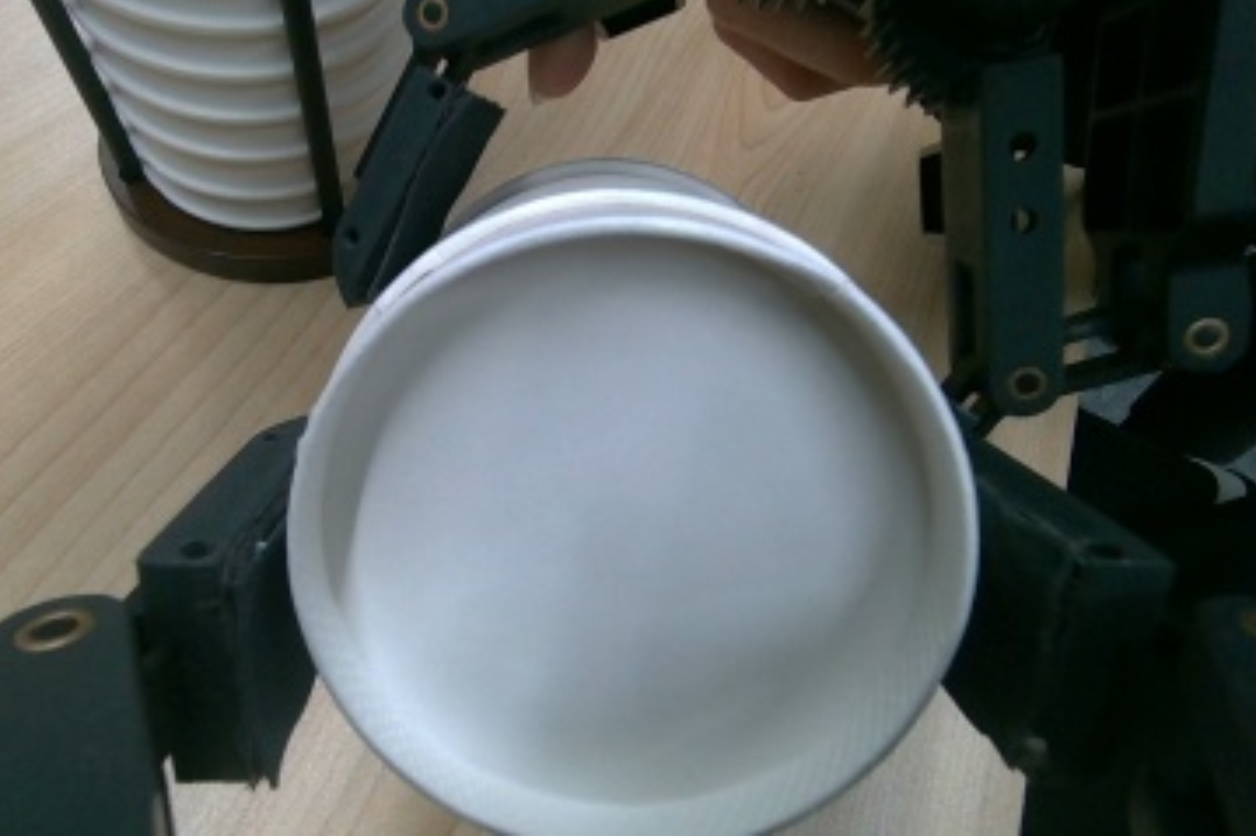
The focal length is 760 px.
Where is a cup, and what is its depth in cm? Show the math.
Location: (634, 529)
Opposite edges: (388, 290), (865, 767)
Apparent span = √((865 - 388)² + (767 - 290)²) = 675 px
Real span ≈ 6.2 cm
Depth = focal length · real span / apparent span = 760 · 6.2 / 675 = 7.0 cm
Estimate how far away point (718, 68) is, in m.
0.311
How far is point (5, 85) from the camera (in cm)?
25.9
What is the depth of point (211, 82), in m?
0.183
